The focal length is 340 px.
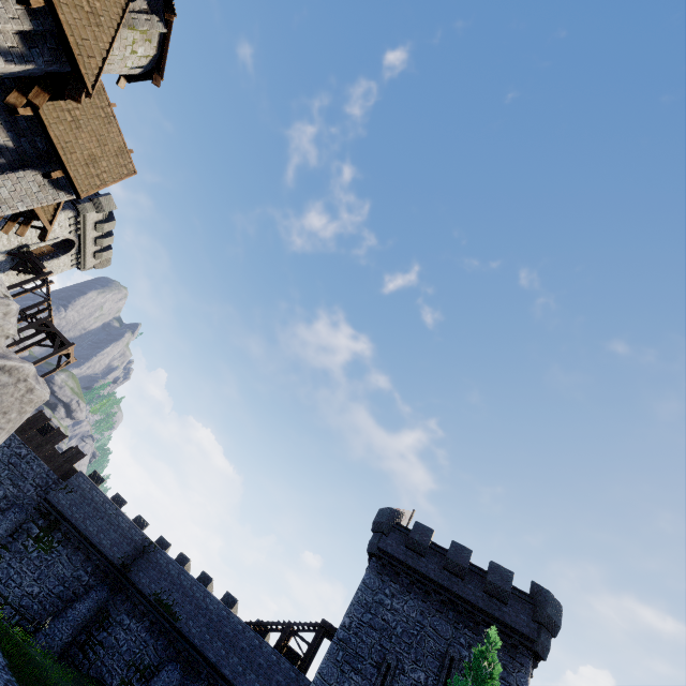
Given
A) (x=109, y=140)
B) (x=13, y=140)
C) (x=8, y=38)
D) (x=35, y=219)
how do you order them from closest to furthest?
1. (x=8, y=38)
2. (x=13, y=140)
3. (x=35, y=219)
4. (x=109, y=140)

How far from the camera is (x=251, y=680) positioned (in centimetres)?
2097

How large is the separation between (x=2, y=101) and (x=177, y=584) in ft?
96.5

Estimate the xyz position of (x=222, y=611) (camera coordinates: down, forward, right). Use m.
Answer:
(18.68, 23.86, -8.39)

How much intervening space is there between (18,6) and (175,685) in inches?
1233

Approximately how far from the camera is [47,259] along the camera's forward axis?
3444 centimetres

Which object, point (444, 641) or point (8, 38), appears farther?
point (444, 641)

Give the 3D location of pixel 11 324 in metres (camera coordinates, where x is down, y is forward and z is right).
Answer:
(-0.36, 6.59, -6.37)

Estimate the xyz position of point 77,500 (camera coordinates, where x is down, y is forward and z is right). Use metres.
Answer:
(12.12, 26.47, -20.47)

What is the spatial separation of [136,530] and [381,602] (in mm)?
20152

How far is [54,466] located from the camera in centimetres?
2677

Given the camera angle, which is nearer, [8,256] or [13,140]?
[13,140]

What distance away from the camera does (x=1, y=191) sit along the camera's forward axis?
9438 mm

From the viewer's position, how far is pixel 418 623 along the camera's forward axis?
20203mm

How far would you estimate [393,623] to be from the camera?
20.3m

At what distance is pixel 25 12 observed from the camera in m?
6.93

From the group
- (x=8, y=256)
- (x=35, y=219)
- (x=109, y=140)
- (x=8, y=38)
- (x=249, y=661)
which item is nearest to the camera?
(x=8, y=38)

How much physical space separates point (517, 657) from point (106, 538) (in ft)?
94.9

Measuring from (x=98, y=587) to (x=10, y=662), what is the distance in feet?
44.3

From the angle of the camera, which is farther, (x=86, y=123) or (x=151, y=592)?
(x=151, y=592)

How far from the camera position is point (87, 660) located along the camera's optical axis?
22.6 m

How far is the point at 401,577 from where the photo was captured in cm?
2214

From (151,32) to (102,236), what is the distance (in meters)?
30.2
